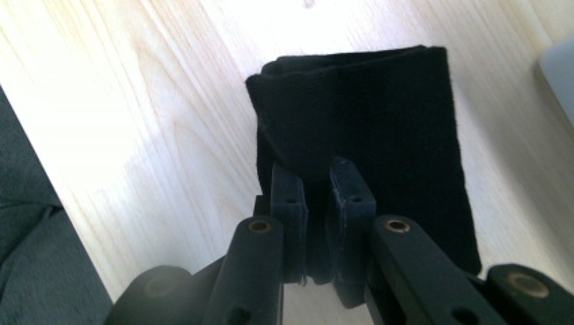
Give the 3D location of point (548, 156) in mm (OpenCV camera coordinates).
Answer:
(112, -2, 124)

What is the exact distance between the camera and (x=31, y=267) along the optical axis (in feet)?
0.757

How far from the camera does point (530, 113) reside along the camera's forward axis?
0.408 feet

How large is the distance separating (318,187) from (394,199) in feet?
0.110

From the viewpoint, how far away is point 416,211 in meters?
0.108

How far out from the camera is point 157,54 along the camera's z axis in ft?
0.454

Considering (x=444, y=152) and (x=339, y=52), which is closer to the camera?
(x=444, y=152)

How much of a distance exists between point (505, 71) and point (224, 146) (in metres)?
0.127

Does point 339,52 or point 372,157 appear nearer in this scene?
point 372,157

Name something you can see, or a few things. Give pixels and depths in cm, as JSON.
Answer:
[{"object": "folded black cloth", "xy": [379, 127], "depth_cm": 10.7}]

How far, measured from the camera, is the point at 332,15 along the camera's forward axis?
0.131 metres

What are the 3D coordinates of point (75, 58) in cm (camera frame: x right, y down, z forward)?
(-10.3, -5.0, 14.2)

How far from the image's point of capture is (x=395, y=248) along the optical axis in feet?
0.204

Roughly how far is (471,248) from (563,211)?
5.2 centimetres

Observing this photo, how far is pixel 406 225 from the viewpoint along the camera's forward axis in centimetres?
7.1

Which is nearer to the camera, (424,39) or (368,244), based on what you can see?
(368,244)

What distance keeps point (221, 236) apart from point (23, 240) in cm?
22.1

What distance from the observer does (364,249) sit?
0.253 feet
